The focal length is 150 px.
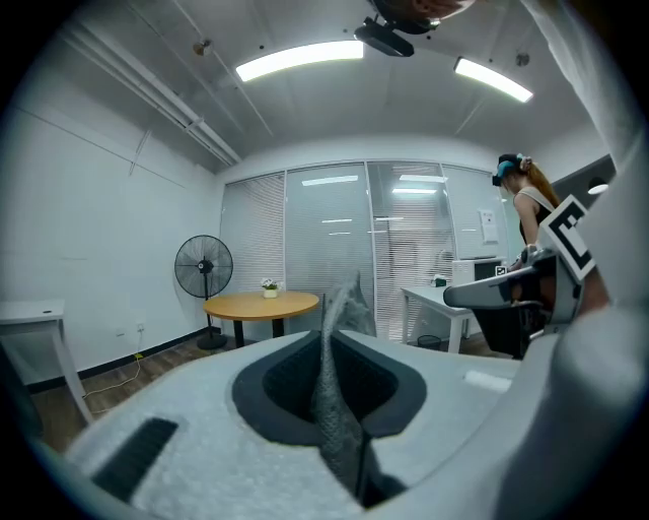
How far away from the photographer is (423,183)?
1.739 metres

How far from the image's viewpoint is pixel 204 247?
1644 millimetres

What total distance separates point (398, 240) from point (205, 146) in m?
2.880

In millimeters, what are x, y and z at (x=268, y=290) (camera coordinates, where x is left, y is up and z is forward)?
(518, -325, 1335)

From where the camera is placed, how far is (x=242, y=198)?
6.687ft

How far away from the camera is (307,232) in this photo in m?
1.867

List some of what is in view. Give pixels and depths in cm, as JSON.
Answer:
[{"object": "standing fan", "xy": [202, 267], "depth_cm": 161.5}, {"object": "round table", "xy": [261, 302], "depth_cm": 117.4}]

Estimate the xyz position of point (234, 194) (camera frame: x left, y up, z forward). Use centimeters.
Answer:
(138.2, 93.7, 206.6)

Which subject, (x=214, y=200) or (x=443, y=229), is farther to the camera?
(x=214, y=200)

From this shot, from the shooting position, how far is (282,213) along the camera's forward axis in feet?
6.332

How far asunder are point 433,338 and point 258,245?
2328 mm

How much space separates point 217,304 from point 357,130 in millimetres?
2748

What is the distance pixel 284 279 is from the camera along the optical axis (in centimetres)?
186.2

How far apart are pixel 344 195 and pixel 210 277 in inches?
80.18

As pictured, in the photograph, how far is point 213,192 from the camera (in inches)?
81.88

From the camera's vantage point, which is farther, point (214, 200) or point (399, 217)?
point (214, 200)

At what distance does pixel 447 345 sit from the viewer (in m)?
1.441

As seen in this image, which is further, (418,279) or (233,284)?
(233,284)
